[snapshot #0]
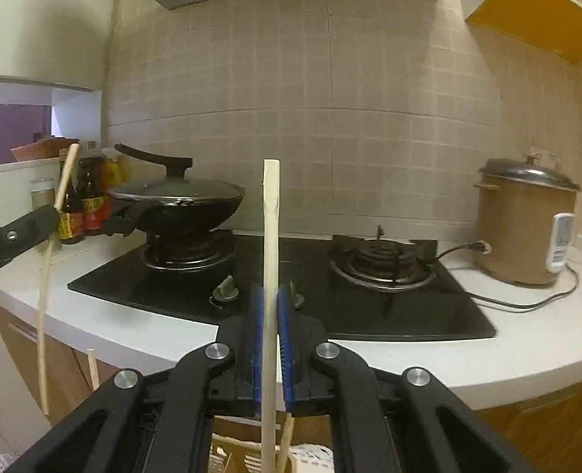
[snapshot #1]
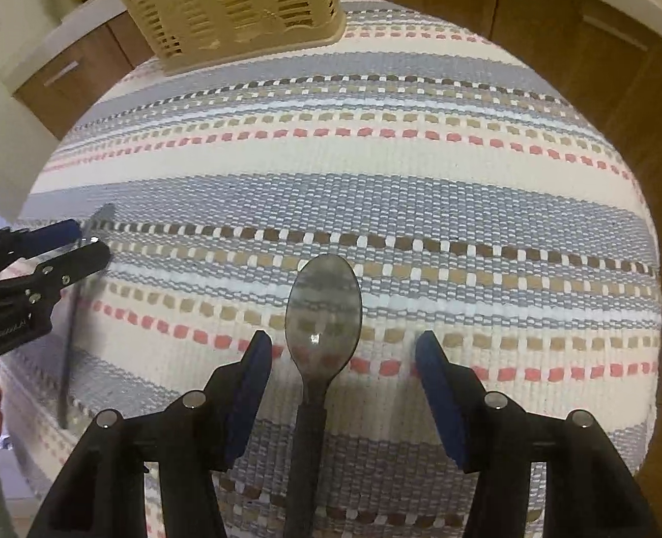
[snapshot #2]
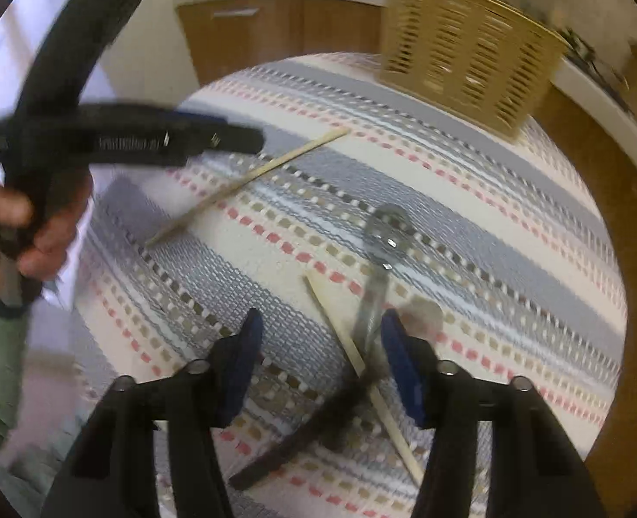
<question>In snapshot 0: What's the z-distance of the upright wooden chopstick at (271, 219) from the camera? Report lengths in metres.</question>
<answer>0.13 metres</answer>
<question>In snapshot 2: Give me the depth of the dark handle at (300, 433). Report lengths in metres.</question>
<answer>0.14 metres</answer>
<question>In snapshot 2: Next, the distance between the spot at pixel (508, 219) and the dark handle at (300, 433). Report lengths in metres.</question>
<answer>0.23 metres</answer>
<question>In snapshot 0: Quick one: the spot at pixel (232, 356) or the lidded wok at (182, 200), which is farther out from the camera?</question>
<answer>the lidded wok at (182, 200)</answer>
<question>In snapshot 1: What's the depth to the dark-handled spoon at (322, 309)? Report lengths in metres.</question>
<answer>0.13 metres</answer>
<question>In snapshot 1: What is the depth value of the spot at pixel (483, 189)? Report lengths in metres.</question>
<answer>0.14 metres</answer>
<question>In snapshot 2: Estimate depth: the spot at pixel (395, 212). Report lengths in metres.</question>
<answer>0.20 metres</answer>
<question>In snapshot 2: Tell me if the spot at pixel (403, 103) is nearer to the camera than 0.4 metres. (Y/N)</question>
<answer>Y</answer>
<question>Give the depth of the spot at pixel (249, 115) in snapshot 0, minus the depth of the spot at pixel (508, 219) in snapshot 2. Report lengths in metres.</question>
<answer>0.60 metres</answer>
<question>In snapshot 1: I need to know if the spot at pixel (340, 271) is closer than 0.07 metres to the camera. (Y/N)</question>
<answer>N</answer>
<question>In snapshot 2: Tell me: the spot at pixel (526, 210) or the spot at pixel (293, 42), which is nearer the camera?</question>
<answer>the spot at pixel (526, 210)</answer>
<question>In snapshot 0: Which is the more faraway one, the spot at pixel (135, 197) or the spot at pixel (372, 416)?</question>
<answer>the spot at pixel (135, 197)</answer>
